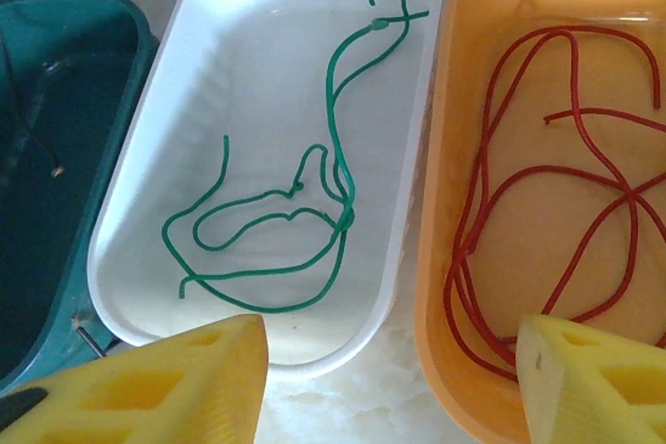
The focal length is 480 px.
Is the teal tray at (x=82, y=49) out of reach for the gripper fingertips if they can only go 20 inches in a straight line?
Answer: No.
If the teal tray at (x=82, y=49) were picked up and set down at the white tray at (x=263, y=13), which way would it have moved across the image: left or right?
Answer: right
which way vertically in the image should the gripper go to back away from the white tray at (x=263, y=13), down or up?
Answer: down
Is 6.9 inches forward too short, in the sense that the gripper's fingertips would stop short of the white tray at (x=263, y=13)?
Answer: Yes.
